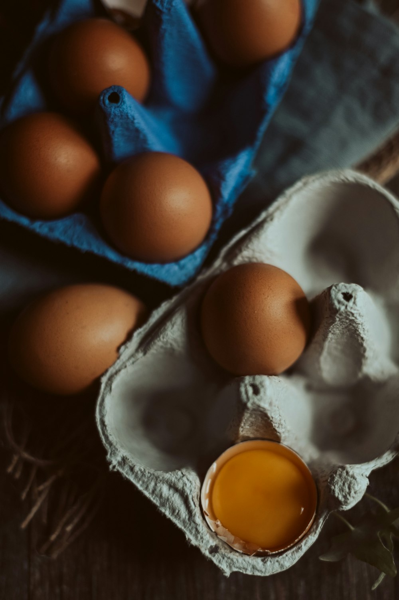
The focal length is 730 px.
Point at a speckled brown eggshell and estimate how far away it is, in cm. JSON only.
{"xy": [72, 335], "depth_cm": 28.2}
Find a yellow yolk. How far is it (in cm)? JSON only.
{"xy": [264, 495], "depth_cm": 26.8}
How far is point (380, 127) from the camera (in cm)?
34.6
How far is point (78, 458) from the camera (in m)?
0.311
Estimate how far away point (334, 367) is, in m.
0.292
